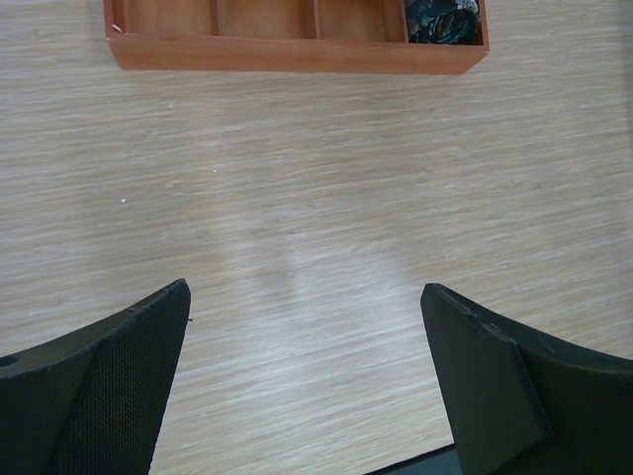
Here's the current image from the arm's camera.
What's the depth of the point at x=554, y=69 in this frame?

45.0 centimetres

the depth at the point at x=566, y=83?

45.3 centimetres

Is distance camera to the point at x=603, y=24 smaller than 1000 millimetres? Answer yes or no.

Yes

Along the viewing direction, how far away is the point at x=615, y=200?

45.9 centimetres

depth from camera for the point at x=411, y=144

40.3 centimetres

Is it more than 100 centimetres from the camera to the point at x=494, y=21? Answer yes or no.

No

